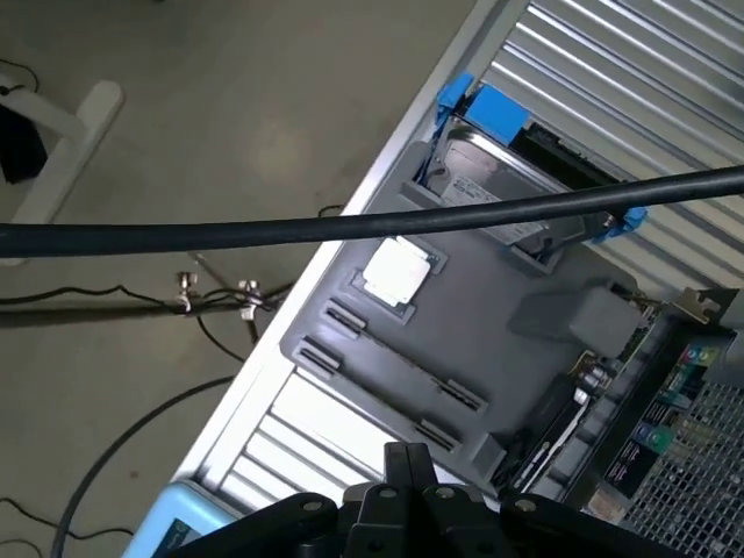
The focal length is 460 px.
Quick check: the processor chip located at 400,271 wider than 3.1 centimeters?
yep

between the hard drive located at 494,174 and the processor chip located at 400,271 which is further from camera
the processor chip

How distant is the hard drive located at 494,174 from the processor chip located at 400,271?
12.8 centimeters

